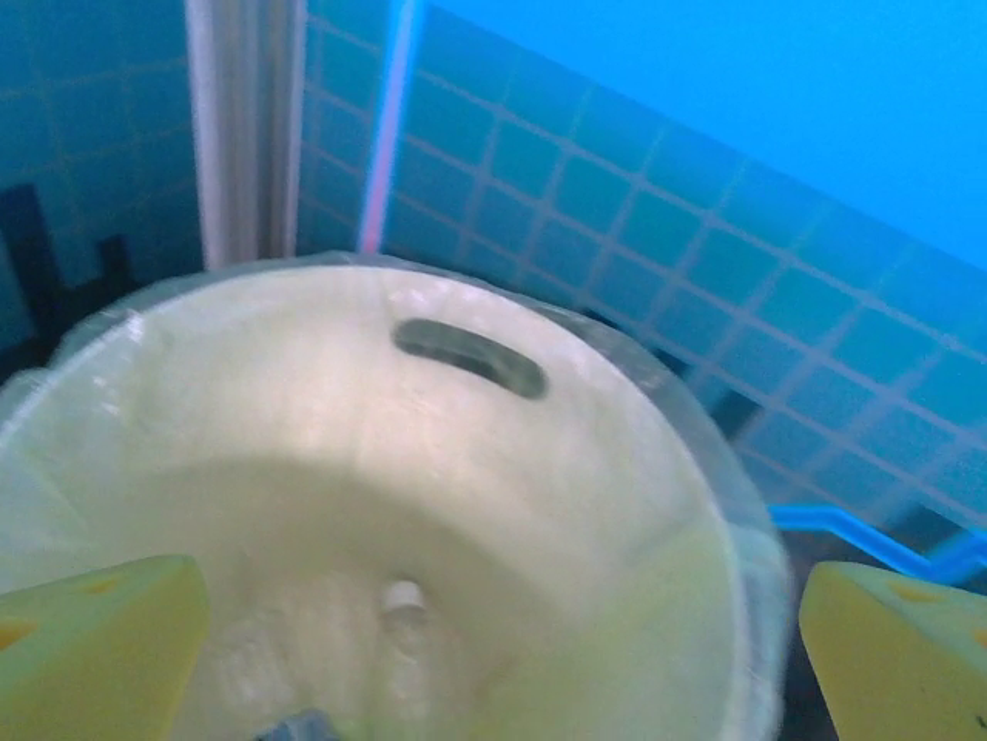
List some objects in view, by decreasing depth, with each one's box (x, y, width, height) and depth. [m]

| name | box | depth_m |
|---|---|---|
| clear plastic bottle | [369, 580, 86, 161] | 0.416 |
| white trash bin | [0, 258, 790, 483] | 0.310 |

